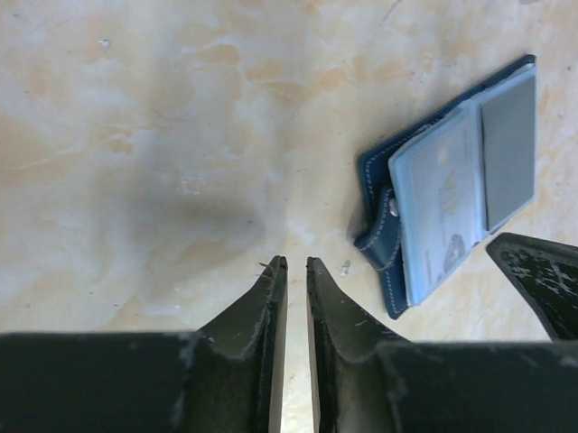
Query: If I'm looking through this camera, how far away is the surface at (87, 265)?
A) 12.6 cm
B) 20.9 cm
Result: A
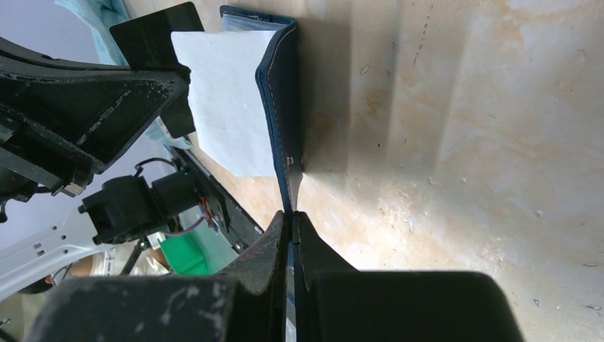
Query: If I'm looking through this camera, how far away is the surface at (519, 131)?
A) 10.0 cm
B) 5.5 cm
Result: A
